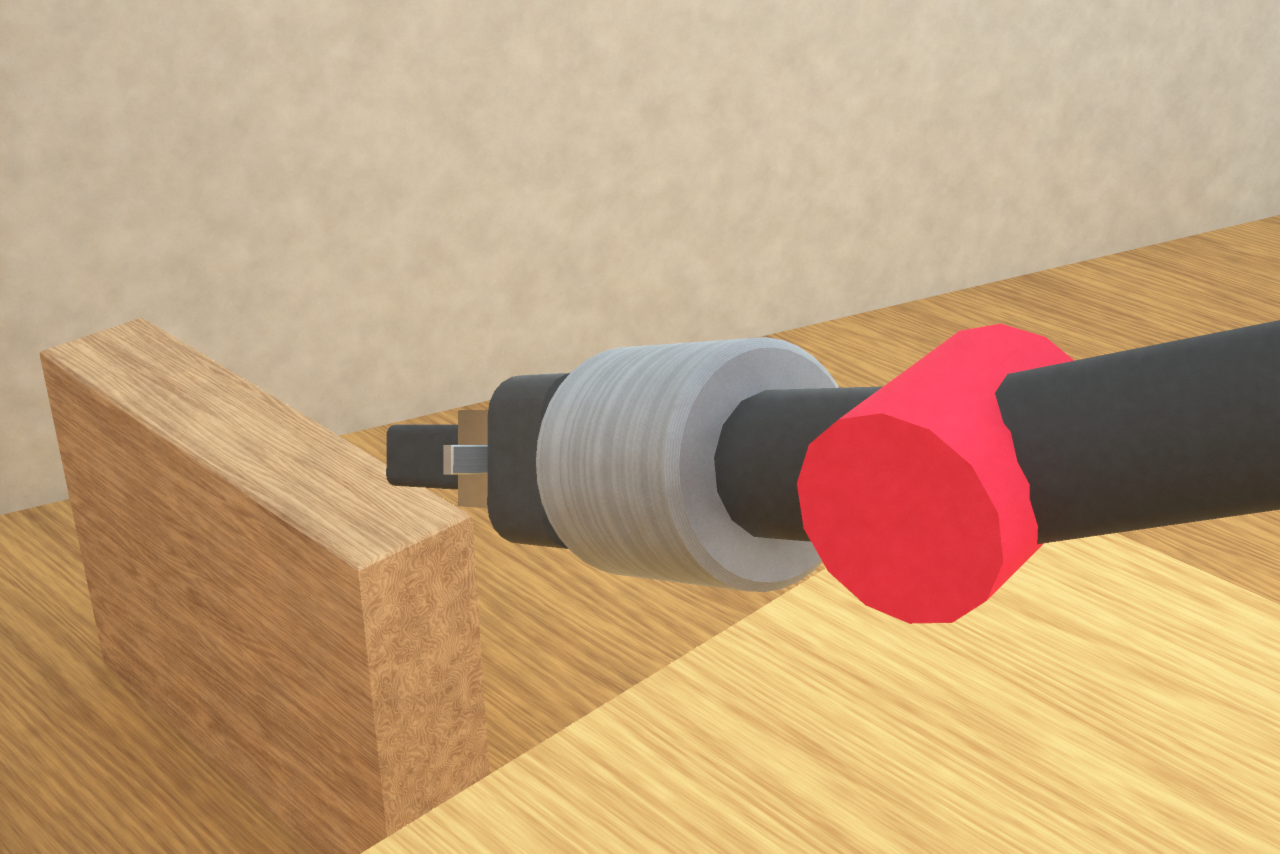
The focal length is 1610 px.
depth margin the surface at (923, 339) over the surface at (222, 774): 113 cm
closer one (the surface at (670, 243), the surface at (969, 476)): The surface at (969, 476)
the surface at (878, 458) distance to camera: 38 cm
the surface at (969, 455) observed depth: 36 cm
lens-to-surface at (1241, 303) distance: 341 cm
